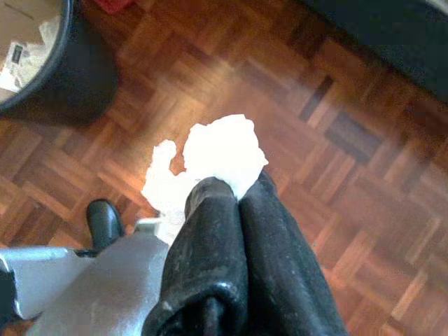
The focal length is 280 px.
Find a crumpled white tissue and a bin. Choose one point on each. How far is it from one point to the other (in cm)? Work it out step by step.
Crumpled white tissue: at (209, 160), depth ~ 9.2 cm
Bin: at (50, 66), depth ~ 35.9 cm
Difference in the image plane ~ 25.0 cm
Depth difference = 35.9 - 9.2 = 26.7 cm
Distance = sqrt(difference in the image plane**2 + depth difference**2) = sqrt(25.0**2 + 26.7**2) = 36.6 cm
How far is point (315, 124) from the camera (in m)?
0.657
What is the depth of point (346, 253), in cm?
66.5
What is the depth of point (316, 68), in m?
0.655
